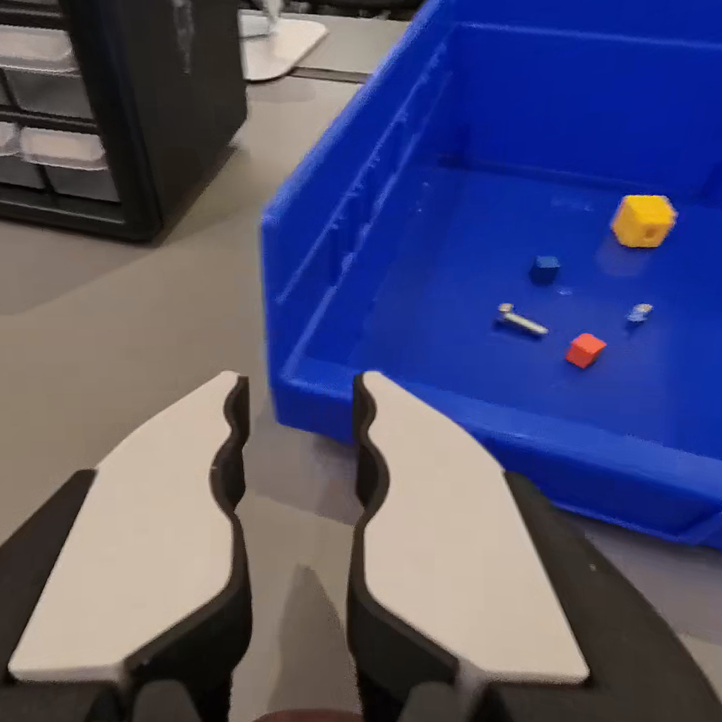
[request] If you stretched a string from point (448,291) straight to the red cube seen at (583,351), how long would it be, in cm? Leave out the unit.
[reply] 7.6
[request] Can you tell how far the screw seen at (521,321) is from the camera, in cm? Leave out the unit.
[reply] 26.6
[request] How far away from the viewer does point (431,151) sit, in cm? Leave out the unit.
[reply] 34.6
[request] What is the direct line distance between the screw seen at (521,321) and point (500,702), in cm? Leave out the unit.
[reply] 22.3
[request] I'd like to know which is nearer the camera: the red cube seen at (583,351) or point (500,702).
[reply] point (500,702)
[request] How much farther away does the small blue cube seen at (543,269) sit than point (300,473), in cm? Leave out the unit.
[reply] 8.6
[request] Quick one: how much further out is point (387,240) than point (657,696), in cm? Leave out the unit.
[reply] 22.0
